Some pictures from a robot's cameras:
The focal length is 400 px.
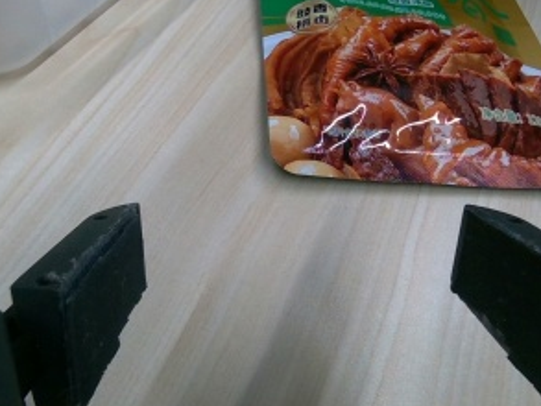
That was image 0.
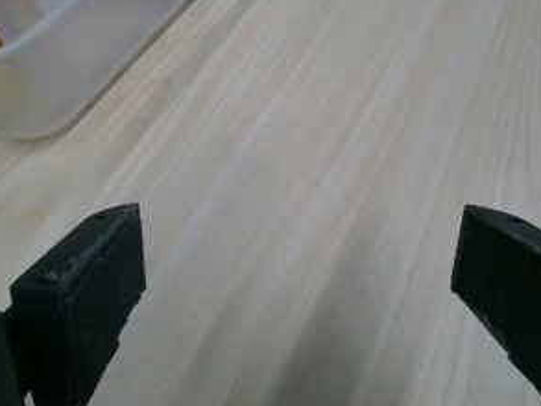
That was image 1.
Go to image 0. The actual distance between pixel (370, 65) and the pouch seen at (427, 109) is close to 33 mm.
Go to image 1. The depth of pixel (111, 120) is 174 mm.
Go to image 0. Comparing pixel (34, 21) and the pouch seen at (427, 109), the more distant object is the pouch seen at (427, 109).
